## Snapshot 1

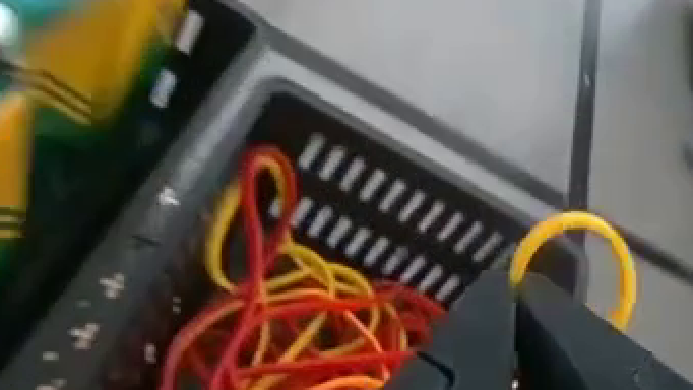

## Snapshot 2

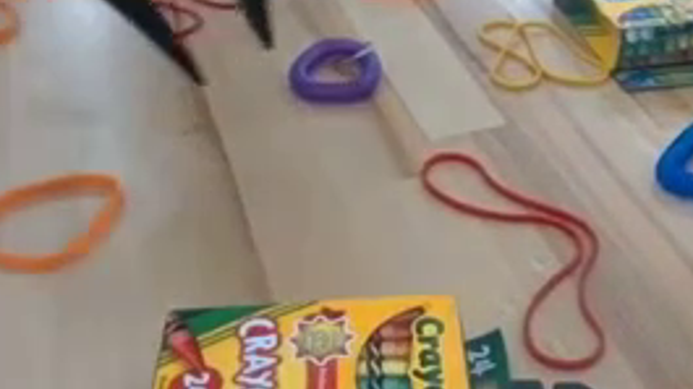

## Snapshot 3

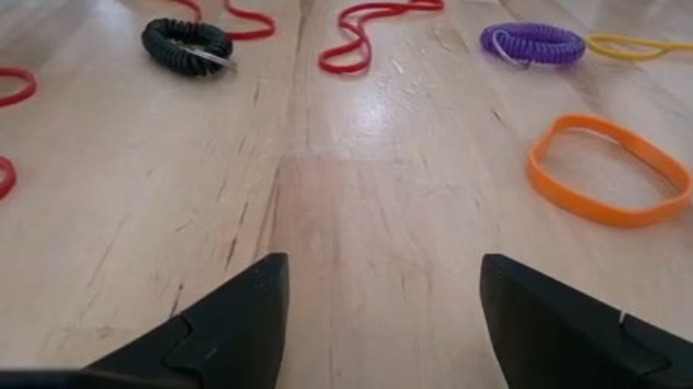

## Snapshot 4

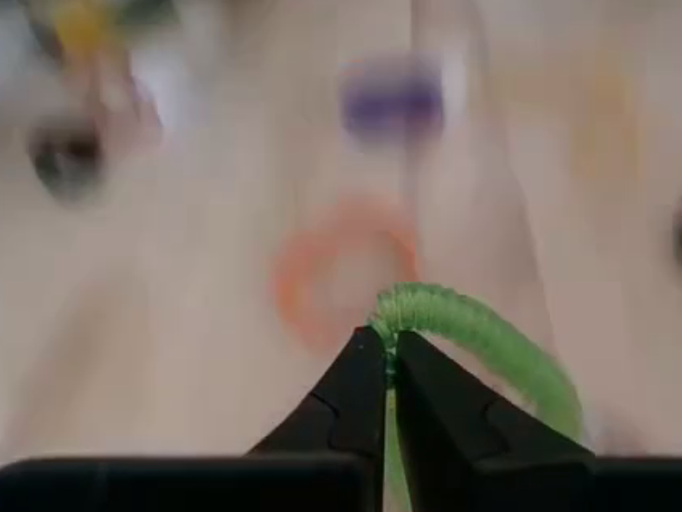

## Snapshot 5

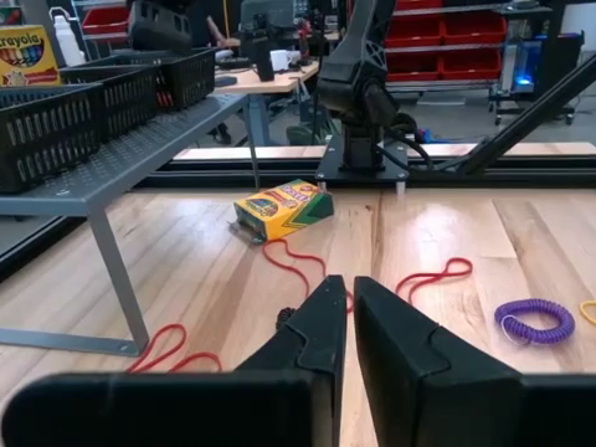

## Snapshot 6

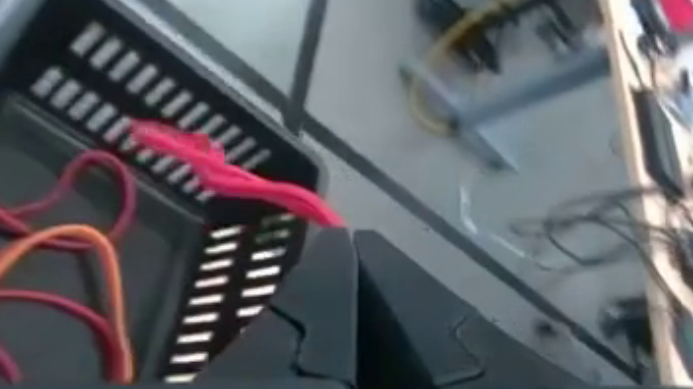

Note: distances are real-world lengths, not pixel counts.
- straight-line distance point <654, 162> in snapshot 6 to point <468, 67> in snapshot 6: 131.1 cm
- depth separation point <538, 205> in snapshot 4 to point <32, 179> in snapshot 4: 6.6 cm
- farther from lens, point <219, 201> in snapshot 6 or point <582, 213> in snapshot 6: point <582, 213> in snapshot 6
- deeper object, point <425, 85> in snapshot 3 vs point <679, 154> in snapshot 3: point <425, 85> in snapshot 3
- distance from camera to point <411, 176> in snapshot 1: 19.1 cm
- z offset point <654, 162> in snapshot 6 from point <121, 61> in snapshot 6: 133.6 cm
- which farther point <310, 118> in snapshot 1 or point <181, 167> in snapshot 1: point <310, 118> in snapshot 1
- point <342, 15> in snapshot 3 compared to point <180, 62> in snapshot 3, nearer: point <180, 62> in snapshot 3
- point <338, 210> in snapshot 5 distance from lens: 50.7 cm
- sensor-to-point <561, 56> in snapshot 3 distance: 25.1 cm
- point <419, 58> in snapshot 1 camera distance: 177.6 cm
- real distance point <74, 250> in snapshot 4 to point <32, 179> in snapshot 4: 8.0 cm
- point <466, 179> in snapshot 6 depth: 246.5 cm
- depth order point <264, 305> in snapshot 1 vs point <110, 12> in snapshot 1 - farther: point <264, 305> in snapshot 1
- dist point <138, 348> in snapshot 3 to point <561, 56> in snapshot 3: 24.9 cm
